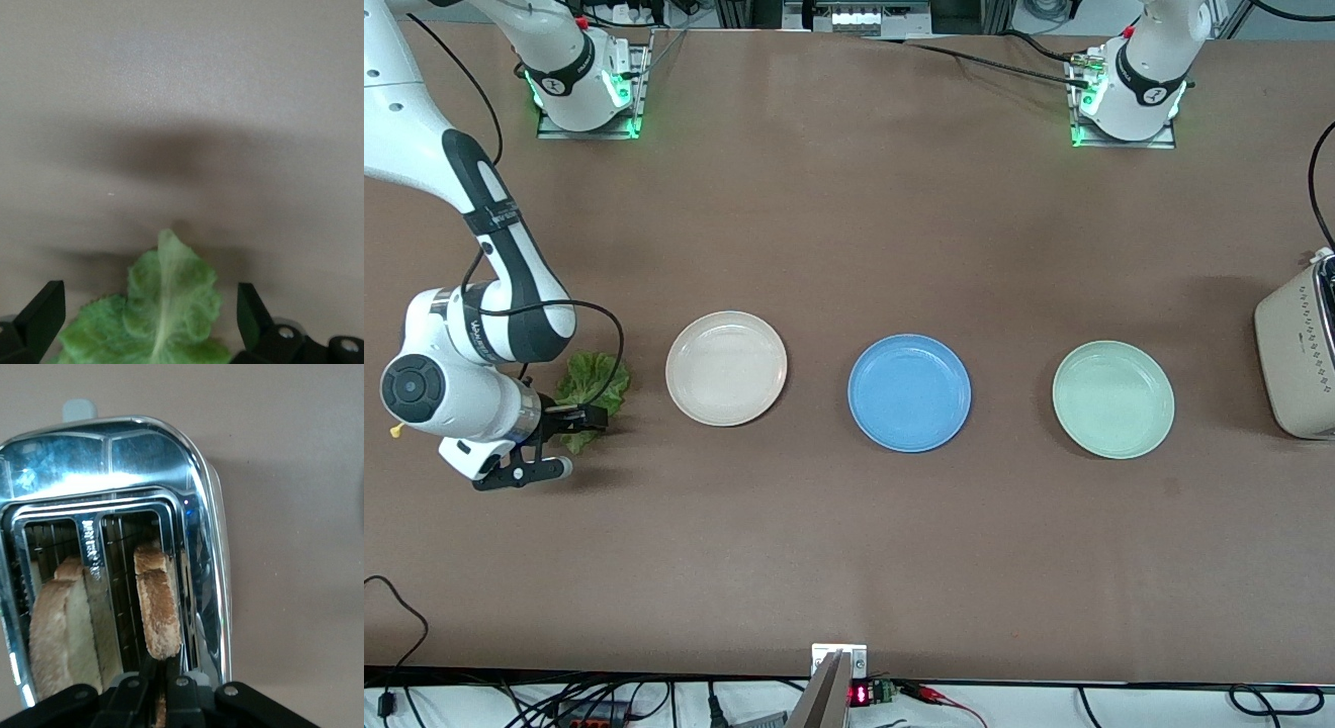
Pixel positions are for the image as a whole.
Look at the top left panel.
Forward distance along the approach axis, fingertips to the leaf near column 168, row 315?
Answer:
19 mm
From the gripper's perspective, how far above or below its aim is the leaf near column 168, row 315?
Answer:
down by 26 mm
how far is the leaf near column 168, row 315 off the gripper centerline, left or right?
Answer:
right by 8 mm
